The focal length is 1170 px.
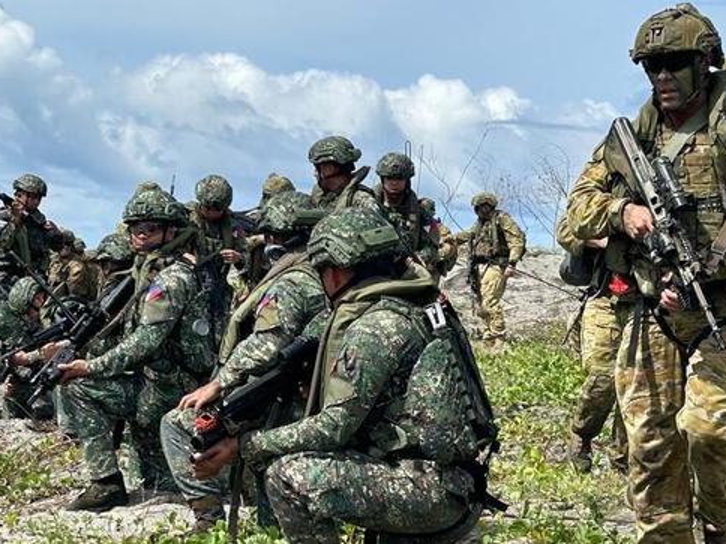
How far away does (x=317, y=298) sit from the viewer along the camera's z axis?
5.36 metres

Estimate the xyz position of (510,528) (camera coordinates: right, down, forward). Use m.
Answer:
(0.68, 1.18, 5.40)

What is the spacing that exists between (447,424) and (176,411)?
1953 millimetres

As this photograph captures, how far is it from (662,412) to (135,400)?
3.50 metres

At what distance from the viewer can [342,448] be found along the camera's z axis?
4.44m

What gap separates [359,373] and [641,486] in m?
1.28

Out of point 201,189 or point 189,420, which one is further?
point 201,189

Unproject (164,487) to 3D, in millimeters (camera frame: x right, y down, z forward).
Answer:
(-1226, 1332, 7199)

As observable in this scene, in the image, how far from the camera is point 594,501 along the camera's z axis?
590 centimetres

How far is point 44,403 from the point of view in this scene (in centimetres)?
1040

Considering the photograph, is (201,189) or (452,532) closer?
(452,532)

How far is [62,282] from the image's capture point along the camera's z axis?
1342 centimetres

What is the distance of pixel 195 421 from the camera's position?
17.0 feet

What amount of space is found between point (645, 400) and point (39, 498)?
4.30 meters

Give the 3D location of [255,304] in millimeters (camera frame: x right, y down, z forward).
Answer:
(-518, 159, 5642)

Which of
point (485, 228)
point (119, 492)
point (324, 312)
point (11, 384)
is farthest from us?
point (485, 228)

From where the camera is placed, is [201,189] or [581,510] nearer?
[581,510]

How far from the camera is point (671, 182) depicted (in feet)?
14.4

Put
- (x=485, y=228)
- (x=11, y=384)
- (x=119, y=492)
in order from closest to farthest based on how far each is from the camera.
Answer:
1. (x=119, y=492)
2. (x=11, y=384)
3. (x=485, y=228)

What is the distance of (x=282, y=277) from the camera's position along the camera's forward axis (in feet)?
18.1

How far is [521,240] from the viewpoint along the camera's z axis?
1457 cm

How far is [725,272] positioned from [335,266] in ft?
4.85

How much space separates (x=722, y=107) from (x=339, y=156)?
4776 millimetres
